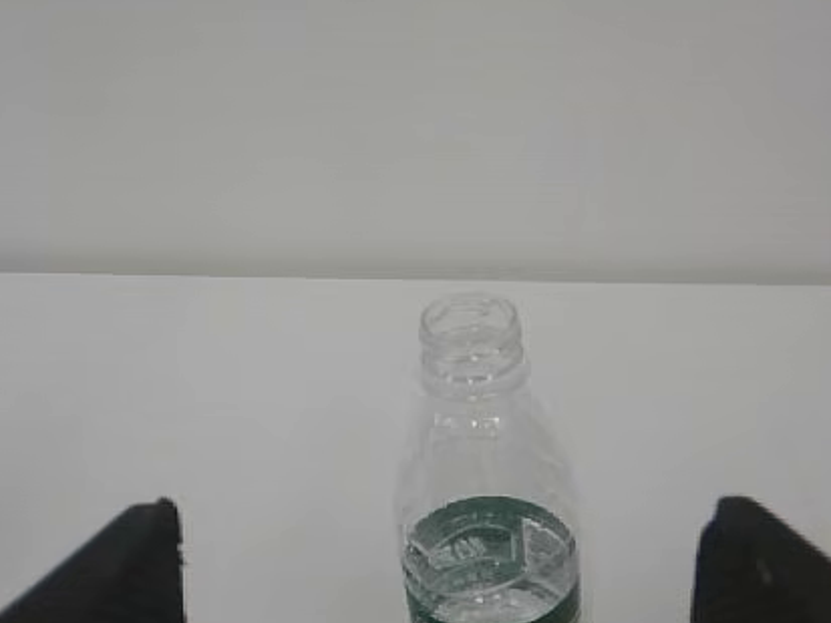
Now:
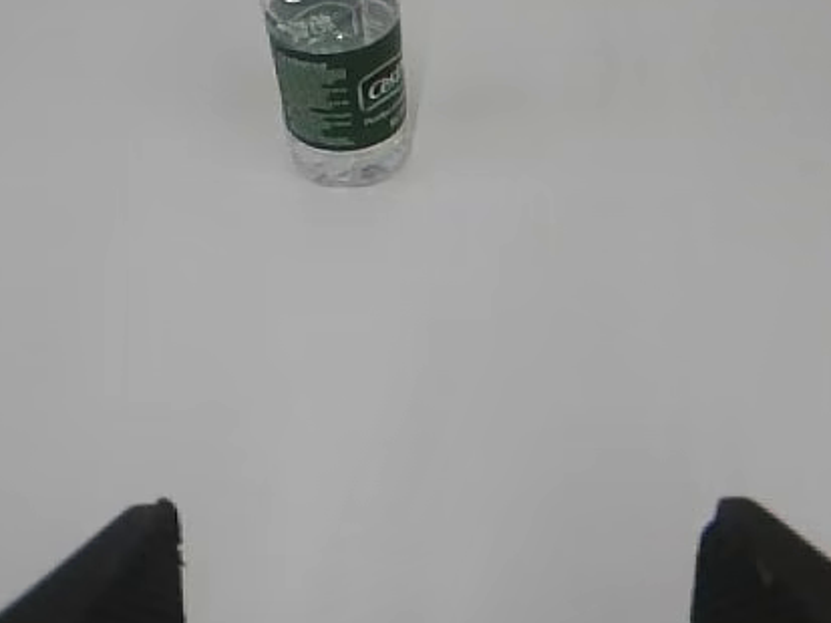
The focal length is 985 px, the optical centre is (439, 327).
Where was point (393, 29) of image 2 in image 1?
[571, 589]
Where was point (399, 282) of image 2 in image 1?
out of view
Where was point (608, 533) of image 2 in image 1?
out of view
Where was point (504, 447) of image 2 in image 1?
out of view
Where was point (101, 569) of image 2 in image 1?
on the gripper
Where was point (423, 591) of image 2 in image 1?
out of view
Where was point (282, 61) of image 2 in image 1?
out of view
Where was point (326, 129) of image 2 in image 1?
out of view
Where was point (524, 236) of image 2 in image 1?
out of view
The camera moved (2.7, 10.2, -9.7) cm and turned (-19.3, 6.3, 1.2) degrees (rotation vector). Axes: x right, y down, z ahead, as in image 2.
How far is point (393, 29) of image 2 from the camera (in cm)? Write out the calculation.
In image 1: (571, 589)
Lens distortion: small
With the camera's turn undone = (571, 589) rotated by (19.3, -6.3, -1.2) degrees = (460, 248)
Disparity in y = 248 − 29 = 219 px
Pixels from centre = 248 − 327 = -79 px
Depth = (focal length × move down − pixels from centre × move ahead) / disparity = (985 × 10.2 − (-79) × (-9.7)) / 219 = (10047 − 766.3) / 219 = 9280.7 / 219 = 42.4 cm
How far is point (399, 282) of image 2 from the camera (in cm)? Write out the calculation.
In image 1: out of view, so can't triangulate
Depth ≈ 43.8 cm
